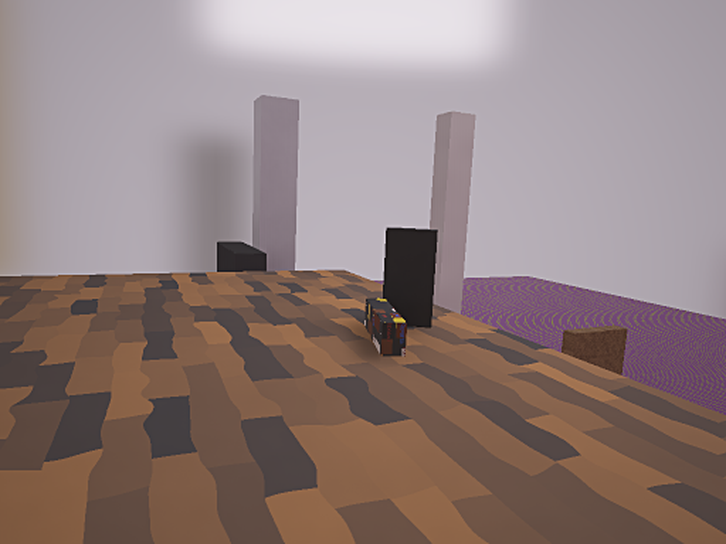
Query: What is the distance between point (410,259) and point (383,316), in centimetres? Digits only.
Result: 10.8
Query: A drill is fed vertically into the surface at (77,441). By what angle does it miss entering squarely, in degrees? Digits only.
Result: 0
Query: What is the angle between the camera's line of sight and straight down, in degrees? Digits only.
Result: 82
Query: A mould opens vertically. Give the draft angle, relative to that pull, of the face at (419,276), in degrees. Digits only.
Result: 0
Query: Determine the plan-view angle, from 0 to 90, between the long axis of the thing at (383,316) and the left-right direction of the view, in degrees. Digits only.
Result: 82
